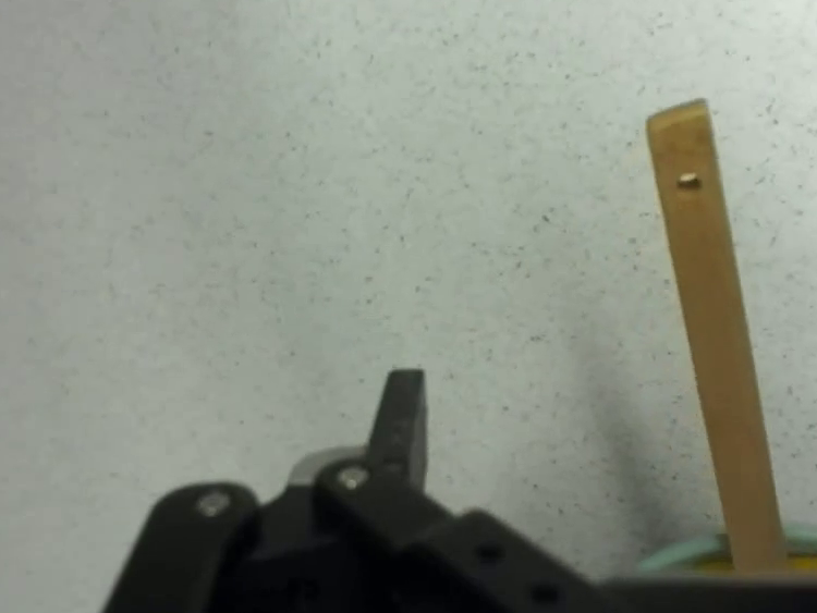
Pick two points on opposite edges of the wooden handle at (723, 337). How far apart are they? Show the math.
Physical size ≈ 1.3 cm
Edges: (690, 344), (749, 333)
Size in the image = √((749 − 690)² + (344 − 333)²) = 60 px
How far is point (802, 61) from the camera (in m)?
0.299
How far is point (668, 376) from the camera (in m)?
0.325
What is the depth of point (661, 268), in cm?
32.0
